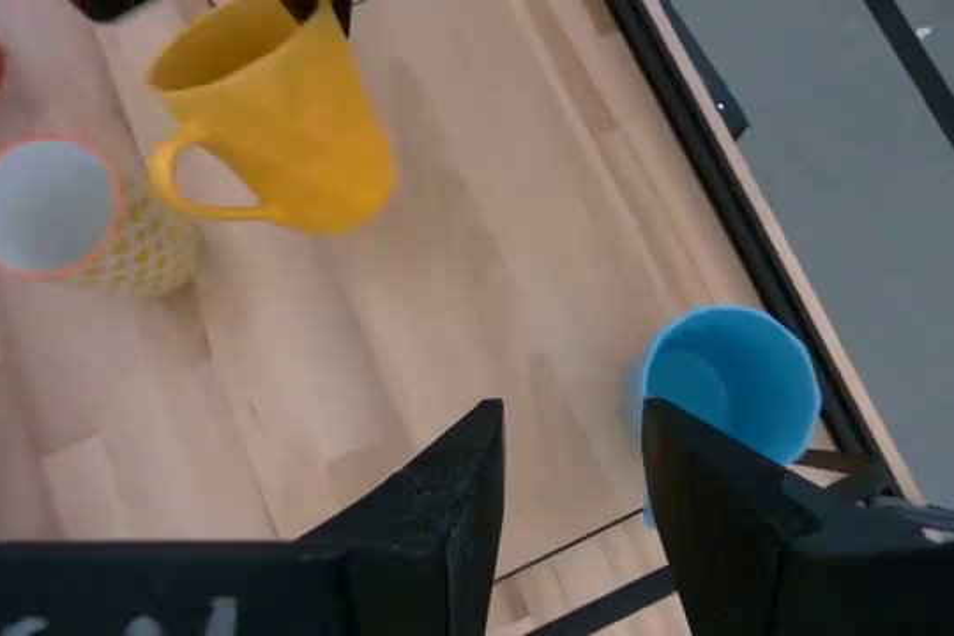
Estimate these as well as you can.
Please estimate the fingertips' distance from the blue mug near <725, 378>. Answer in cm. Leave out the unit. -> 27.3
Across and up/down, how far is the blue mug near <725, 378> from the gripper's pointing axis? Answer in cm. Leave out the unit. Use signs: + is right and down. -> 11.3, 10.2
